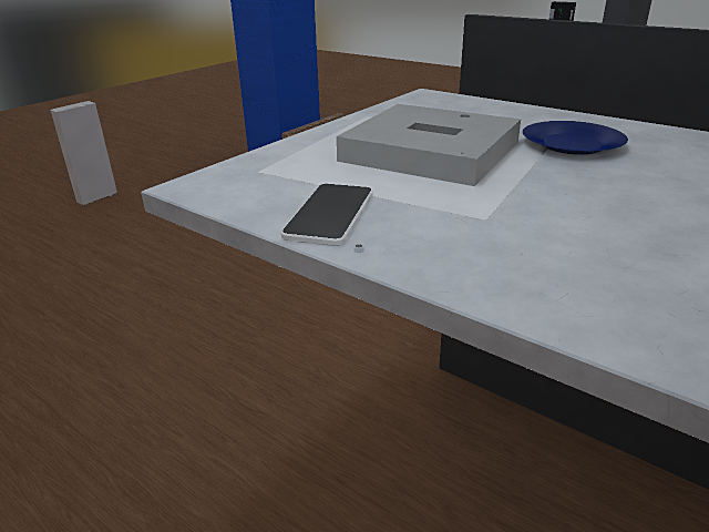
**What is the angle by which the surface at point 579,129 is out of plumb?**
71 deg

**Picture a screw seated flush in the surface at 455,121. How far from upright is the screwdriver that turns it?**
1 deg

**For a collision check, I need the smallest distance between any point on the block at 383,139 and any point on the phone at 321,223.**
7.7cm

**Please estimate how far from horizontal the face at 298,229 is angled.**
2 deg

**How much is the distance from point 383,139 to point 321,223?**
21.1cm

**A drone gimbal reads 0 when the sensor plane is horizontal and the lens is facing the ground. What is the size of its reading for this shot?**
60 deg

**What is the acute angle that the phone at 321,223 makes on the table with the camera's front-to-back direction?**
16 deg

